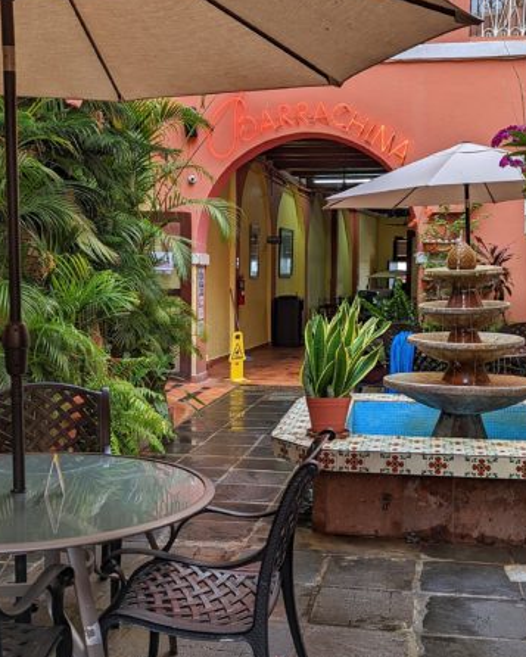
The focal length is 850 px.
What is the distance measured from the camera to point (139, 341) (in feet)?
20.2

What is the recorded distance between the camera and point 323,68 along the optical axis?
8.78 feet

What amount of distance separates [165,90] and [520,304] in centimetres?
621

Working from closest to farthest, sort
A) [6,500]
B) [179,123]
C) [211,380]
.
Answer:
1. [6,500]
2. [179,123]
3. [211,380]

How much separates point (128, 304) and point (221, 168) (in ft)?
14.6

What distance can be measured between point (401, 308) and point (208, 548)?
17.5ft

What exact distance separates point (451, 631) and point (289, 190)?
42.0ft

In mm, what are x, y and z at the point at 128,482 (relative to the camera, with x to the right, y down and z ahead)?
(-388, 445, 2434)

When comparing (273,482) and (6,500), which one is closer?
(6,500)

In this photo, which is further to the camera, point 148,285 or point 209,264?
point 209,264

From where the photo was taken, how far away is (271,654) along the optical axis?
2.70 metres

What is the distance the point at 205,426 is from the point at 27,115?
2971 mm

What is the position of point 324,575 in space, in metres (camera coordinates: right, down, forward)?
(0.25, 1.01, 3.44)

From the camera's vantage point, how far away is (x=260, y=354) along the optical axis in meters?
13.0

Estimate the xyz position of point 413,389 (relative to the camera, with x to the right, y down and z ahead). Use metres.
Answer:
(0.78, 0.32, 4.40)

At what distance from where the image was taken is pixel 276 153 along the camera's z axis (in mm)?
12642

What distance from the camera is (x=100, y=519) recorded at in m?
2.08

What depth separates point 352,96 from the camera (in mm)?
8862

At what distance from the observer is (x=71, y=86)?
313 cm

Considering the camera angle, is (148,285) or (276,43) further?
(148,285)

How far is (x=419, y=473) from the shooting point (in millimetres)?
3818

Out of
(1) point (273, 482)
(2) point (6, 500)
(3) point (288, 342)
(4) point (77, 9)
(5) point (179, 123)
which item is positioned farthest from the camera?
(3) point (288, 342)

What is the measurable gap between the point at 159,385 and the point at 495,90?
15.6 feet
